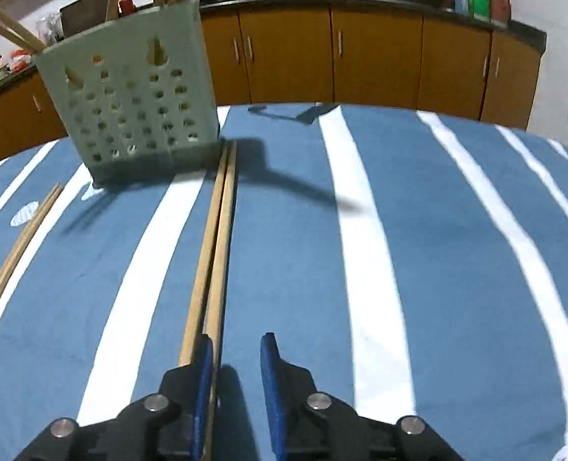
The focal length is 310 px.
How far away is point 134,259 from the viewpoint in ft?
0.60

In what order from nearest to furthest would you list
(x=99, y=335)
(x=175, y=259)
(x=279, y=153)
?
(x=99, y=335)
(x=175, y=259)
(x=279, y=153)

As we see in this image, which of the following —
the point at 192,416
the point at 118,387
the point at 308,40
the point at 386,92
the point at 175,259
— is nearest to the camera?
the point at 192,416

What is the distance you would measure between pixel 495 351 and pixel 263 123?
29.7 centimetres

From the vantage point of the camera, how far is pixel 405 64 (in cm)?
120.5

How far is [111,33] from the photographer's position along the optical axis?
161 mm

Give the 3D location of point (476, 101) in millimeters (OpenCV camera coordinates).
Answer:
(1010, -687, 1274)

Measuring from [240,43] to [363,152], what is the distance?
3.908 feet

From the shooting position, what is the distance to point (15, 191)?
278 millimetres

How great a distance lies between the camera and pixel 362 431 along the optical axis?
64 mm

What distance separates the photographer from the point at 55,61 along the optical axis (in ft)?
0.53

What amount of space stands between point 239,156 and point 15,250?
221 millimetres

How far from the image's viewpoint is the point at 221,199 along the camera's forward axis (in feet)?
0.72

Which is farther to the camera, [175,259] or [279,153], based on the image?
[279,153]

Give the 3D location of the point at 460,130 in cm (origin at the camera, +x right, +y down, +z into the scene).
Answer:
(22.6, -13.1, 33.0)

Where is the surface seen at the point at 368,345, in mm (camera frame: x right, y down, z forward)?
(43, 54, 139)

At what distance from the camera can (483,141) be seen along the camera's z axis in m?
0.32

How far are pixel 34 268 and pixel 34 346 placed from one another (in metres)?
0.08

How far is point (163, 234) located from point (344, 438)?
0.18 metres

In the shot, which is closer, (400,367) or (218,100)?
(400,367)

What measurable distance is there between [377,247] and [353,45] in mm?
1314

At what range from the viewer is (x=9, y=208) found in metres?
0.25

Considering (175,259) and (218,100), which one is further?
(218,100)
